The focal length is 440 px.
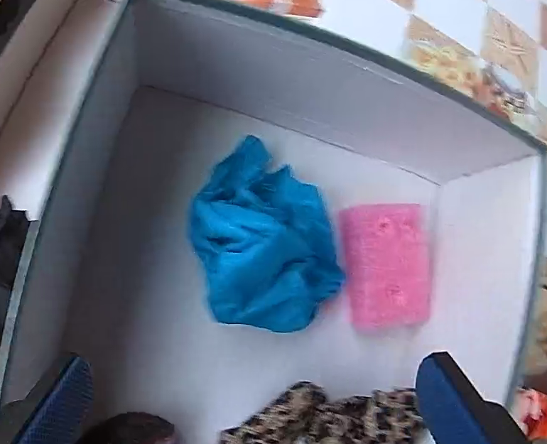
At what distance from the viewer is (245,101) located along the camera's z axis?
0.227 meters

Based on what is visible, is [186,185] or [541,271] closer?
[541,271]

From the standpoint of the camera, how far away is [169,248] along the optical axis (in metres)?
0.224

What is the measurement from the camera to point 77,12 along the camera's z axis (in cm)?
75.5

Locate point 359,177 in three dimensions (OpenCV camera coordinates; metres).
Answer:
(0.051, -0.027, 0.255)

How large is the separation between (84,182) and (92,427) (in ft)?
0.417

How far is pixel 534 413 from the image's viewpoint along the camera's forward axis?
20.4cm

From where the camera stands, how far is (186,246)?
0.226 m

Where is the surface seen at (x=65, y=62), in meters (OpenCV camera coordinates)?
(-0.398, -0.315, 0.739)

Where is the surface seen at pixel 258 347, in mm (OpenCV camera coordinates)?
(-8, 68, 229)

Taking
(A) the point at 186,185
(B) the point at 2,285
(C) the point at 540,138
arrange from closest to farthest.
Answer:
(A) the point at 186,185, (C) the point at 540,138, (B) the point at 2,285

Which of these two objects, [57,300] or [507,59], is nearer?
[57,300]

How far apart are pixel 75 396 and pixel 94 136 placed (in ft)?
0.347

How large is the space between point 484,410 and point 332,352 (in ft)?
0.533

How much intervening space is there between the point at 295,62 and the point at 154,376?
0.169m

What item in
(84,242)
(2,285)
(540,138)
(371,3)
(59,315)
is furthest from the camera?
(2,285)

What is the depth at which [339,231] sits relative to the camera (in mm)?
246

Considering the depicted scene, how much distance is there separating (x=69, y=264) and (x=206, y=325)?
8.0 cm

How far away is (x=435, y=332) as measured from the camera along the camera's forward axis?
23.2cm

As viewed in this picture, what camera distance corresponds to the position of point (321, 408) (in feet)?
0.638

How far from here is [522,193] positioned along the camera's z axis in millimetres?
193

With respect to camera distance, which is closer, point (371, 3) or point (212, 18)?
point (212, 18)

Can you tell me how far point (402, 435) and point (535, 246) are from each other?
10.8 centimetres
